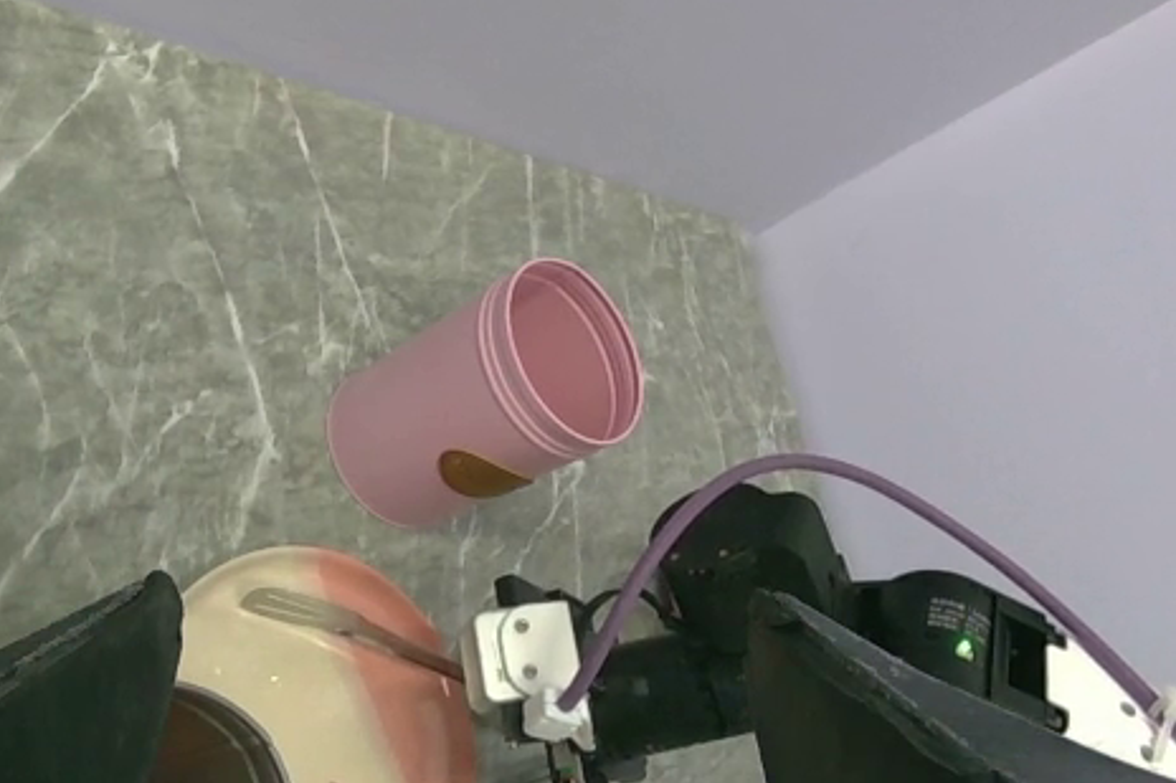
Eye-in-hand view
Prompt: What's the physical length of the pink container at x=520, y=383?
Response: 0.184 metres

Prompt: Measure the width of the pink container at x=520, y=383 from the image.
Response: 0.098 metres

